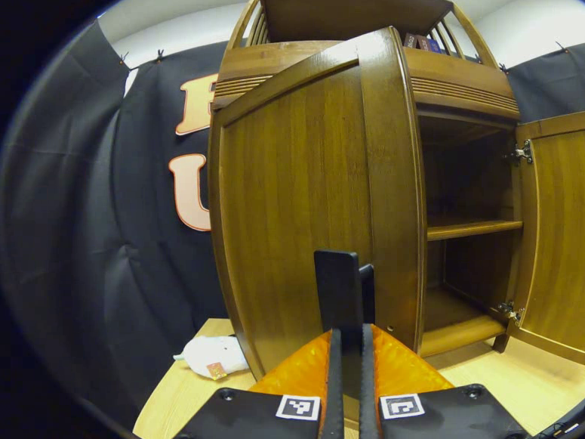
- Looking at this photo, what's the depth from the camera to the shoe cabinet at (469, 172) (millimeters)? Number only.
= 439
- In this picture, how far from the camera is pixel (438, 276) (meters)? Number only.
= 0.585
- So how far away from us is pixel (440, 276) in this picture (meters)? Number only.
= 0.583
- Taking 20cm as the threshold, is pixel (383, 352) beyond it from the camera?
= No.
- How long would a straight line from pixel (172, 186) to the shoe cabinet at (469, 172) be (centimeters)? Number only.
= 95.8
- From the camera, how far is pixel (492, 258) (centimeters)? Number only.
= 37.4
